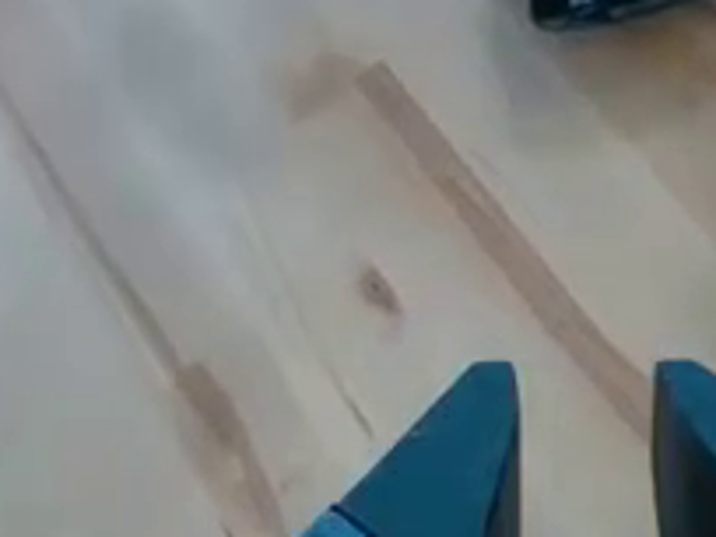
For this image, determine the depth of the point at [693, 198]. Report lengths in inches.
14 inches
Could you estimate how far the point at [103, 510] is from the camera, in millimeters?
391 millimeters
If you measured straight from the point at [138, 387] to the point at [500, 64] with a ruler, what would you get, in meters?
0.16 meters
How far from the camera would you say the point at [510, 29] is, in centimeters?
38 centimeters
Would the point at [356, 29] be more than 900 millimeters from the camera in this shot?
no
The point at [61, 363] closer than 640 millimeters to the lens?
yes
